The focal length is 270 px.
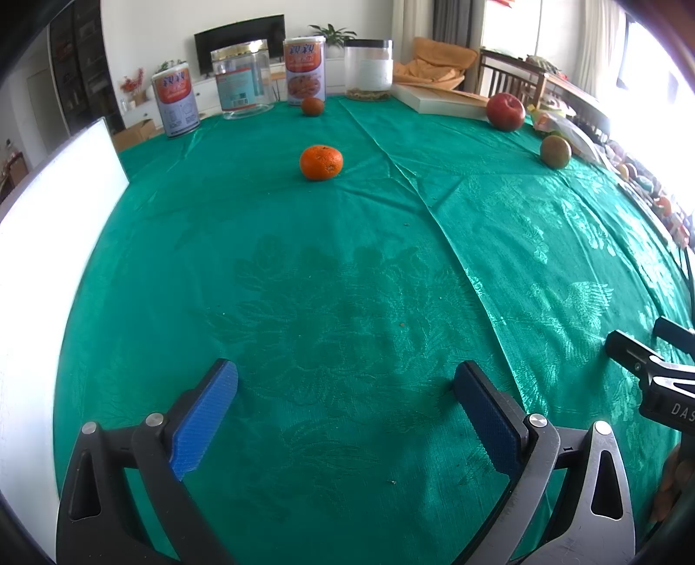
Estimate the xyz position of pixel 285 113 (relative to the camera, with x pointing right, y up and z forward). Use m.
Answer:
(-0.087, 0.257, 0.329)

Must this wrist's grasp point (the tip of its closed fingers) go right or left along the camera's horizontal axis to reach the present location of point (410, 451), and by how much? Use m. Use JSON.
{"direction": "right", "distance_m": 0.027}

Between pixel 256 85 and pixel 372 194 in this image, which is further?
pixel 256 85

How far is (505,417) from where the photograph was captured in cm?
6.7

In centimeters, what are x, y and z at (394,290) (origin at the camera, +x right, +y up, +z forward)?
(2.6, -0.2, 13.9)

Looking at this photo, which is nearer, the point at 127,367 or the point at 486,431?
the point at 486,431

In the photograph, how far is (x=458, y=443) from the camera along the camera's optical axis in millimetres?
92

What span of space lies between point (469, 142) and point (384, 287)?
0.260 metres

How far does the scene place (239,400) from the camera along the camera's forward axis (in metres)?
0.104

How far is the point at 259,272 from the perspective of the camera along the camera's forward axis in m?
0.147

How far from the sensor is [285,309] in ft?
0.436

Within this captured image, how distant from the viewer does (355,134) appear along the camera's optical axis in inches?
10.49

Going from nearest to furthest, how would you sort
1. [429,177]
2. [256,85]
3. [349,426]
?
[349,426], [429,177], [256,85]

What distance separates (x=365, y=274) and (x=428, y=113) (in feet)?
1.133

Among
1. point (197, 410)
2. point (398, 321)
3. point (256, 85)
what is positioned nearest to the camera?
point (197, 410)

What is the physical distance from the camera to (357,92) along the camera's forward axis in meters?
0.367

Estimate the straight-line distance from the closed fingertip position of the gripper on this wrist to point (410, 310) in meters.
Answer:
0.041

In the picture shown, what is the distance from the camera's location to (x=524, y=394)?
0.332ft

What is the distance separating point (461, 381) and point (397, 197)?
0.140 m

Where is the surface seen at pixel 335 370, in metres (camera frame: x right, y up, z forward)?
(-0.004, -0.036, 0.114)

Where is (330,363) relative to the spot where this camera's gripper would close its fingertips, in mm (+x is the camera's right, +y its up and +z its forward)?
(-6, 1, -15)

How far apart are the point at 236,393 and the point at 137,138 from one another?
2770mm

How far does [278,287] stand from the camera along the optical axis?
0.141 meters

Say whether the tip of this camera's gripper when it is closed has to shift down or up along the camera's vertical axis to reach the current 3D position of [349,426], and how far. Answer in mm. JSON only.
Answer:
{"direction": "down", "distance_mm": 22}

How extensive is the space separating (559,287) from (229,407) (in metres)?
0.208

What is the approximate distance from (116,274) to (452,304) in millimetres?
231

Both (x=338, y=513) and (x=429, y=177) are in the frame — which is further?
(x=429, y=177)
